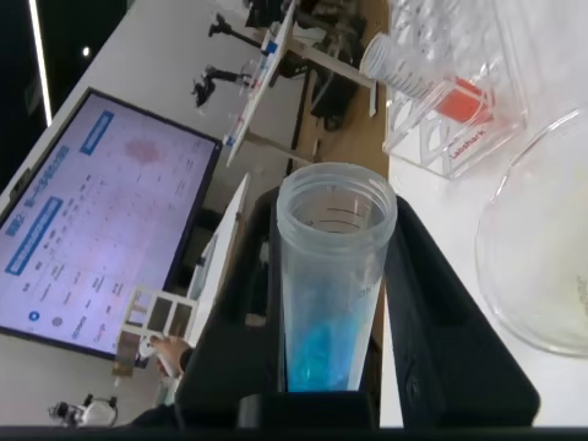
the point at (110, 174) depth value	2.9 m.
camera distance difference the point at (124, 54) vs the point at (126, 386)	1.3 m.
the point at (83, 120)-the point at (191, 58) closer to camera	The point at (83, 120).
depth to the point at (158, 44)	4.2 m.
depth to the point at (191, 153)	3.3 m.
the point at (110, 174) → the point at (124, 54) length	1.7 m.
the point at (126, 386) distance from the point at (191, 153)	1.8 m.
